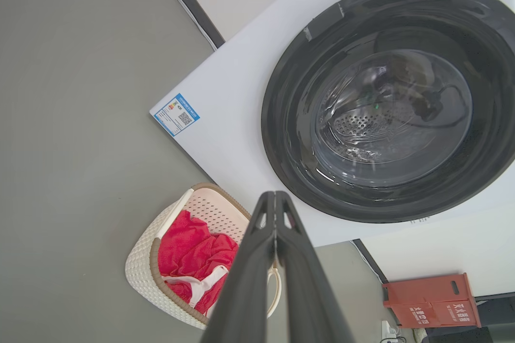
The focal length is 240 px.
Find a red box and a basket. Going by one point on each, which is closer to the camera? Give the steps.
Red box: at (431, 302), depth ≈ 153.9 cm
Basket: at (204, 200), depth ≈ 54.8 cm
Compare the depths: 54.8 < 153.9
Closer: basket
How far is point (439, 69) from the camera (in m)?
0.41
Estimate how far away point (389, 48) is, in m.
0.39
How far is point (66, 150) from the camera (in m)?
0.44
